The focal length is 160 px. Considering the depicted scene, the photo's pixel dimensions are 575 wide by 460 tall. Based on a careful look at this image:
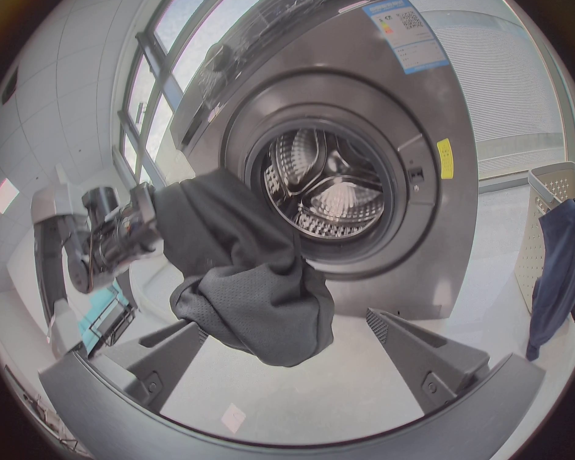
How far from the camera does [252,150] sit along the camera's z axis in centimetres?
28.8

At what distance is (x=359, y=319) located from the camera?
1.597ft

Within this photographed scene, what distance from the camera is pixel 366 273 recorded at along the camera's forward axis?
34.5 centimetres

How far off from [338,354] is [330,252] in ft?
1.18

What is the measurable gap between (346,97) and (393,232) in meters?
0.24

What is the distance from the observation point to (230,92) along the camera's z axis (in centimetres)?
21.9

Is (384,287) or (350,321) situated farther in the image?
(350,321)

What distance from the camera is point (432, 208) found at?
19.5cm

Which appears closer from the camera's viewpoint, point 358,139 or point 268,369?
point 358,139

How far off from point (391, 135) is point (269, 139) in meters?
0.20

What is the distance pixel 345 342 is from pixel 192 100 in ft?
2.62

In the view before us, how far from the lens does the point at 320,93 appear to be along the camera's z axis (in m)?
0.18

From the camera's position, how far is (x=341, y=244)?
388mm

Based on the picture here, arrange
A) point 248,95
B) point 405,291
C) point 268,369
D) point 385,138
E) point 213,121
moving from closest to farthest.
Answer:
point 385,138, point 248,95, point 213,121, point 405,291, point 268,369

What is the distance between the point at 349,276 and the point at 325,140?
1.371 feet

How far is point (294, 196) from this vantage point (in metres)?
0.67

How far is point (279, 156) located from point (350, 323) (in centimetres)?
68.2

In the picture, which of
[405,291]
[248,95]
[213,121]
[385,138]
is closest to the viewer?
[385,138]

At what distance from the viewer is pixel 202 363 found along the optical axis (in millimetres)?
594

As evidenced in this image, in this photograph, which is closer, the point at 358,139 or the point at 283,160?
the point at 358,139

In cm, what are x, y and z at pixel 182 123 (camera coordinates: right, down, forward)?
(-26.4, -26.7, 30.4)

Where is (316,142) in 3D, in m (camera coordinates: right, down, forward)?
(0.099, -0.293, 0.487)

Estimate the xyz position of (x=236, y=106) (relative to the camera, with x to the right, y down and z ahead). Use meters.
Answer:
(-0.093, -0.226, 0.237)
